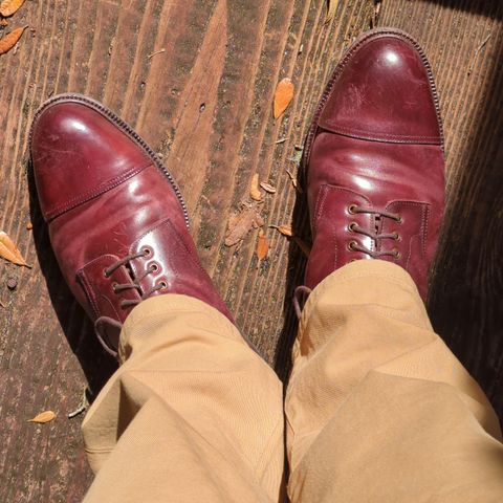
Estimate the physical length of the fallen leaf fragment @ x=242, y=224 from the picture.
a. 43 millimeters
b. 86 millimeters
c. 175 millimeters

a.

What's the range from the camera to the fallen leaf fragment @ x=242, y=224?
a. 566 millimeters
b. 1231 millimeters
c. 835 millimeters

c.

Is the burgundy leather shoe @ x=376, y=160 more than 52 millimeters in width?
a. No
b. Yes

b.

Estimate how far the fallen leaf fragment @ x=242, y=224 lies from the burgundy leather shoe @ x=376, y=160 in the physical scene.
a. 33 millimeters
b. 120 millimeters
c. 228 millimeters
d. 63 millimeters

b.

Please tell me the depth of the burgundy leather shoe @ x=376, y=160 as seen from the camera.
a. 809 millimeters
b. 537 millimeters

a.

